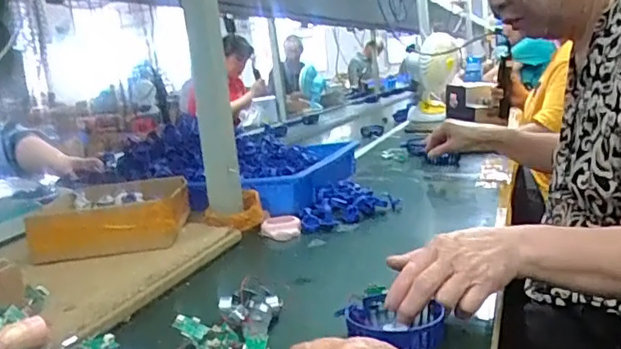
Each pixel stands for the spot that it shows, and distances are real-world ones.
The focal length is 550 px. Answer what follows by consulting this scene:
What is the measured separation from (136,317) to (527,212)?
1.019 metres

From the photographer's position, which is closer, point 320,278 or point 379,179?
point 320,278

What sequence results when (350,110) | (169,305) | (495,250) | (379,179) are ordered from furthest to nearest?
(350,110) → (379,179) → (169,305) → (495,250)

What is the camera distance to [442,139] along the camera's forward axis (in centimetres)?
112.0

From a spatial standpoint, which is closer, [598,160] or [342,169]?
[598,160]

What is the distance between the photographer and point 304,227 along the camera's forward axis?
2.789ft

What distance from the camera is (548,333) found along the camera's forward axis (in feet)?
2.537

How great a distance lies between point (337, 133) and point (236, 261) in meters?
1.830

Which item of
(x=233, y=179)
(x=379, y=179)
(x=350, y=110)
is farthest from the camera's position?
(x=350, y=110)

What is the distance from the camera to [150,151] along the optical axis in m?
1.034

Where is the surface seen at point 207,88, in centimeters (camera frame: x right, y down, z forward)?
(-15.0, -12.6, 80.1)

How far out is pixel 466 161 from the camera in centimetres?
121.9

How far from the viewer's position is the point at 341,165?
1094 mm

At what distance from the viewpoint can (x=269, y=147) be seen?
1.105 metres

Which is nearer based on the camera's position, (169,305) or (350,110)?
(169,305)

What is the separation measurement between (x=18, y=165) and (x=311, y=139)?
1.245 meters

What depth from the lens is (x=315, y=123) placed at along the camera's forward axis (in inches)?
95.91

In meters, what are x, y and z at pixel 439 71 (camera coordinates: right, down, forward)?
(0.409, -0.326, 1.742)

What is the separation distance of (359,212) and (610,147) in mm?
374

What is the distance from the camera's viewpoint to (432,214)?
936 millimetres

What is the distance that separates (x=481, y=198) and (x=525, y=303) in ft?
0.643

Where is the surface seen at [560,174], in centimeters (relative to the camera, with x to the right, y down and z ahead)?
(37.6, 0.1, 82.7)

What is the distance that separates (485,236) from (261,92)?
6.838 ft
